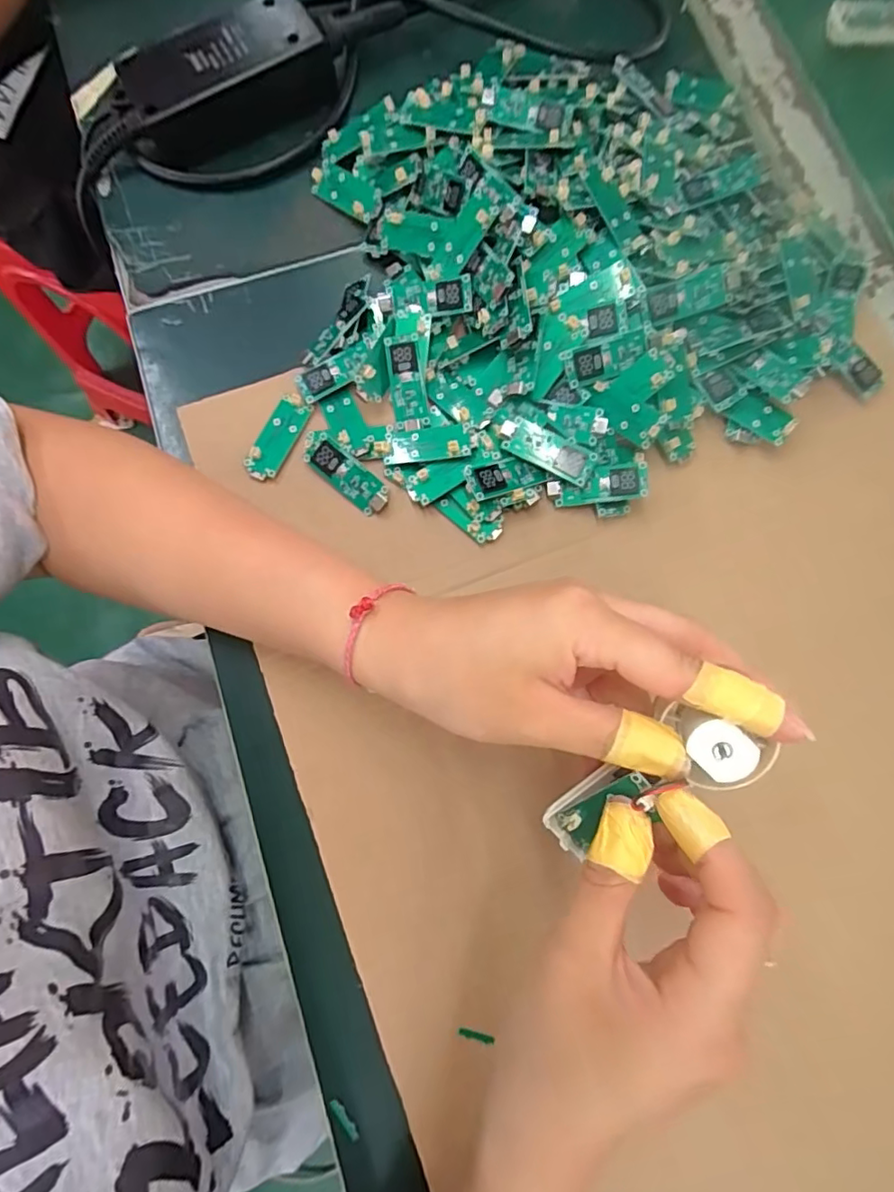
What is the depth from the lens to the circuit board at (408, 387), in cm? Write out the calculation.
Edge pixels: (406, 335), (410, 430)
Actual span parallel to the image plane ≈ 5.2 cm
Span in pixels = √((410 − 406)² + (430 − 335)²) = 95 px
Focal length ≈ 560 px
Distance from the camera = focal length × actual span / span in pixels = 560 × 5.2 / 95 = 30.7 cm
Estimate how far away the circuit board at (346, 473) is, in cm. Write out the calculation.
Edge pixels: (307, 441), (386, 507)
Actual span parallel to the image plane ≈ 5.5 cm
Span in pixels = √((386 − 307)² + (507 − 441)²) = 103 px
Distance from the camera = focal length × actual span / span in pixels = 560 × 5.5 / 103 = 29.9 cm
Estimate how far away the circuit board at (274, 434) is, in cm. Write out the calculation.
Edge pixels: (300, 400), (253, 479)
Actual span parallel to the image plane ≈ 5.0 cm
Span in pixels = √((300 − 253)² + (479 − 400)²) = 92 px
Distance from the camera = focal length × actual span / span in pixels = 560 × 5.0 / 92 = 30.4 cm
